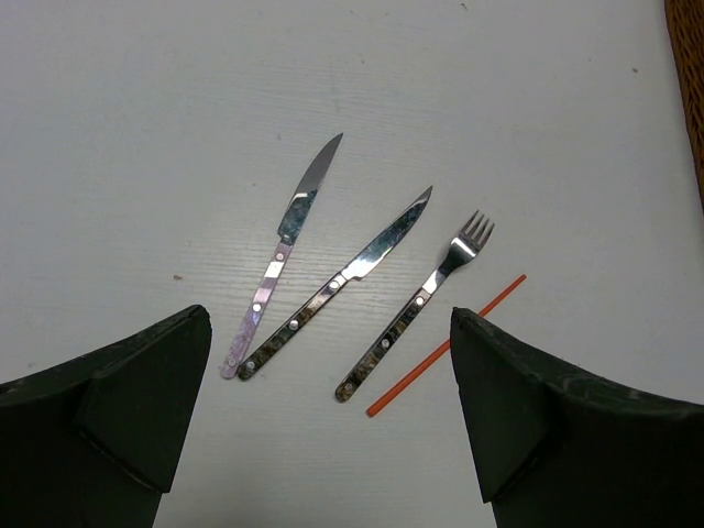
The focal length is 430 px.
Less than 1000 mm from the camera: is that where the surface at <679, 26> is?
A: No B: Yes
B
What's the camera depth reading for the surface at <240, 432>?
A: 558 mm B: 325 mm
B
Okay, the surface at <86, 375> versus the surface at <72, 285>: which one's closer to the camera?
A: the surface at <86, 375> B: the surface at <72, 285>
A
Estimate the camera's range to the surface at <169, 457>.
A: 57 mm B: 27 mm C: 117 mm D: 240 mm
C
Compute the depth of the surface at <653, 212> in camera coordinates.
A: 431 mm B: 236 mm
A
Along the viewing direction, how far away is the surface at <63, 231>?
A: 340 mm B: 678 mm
A
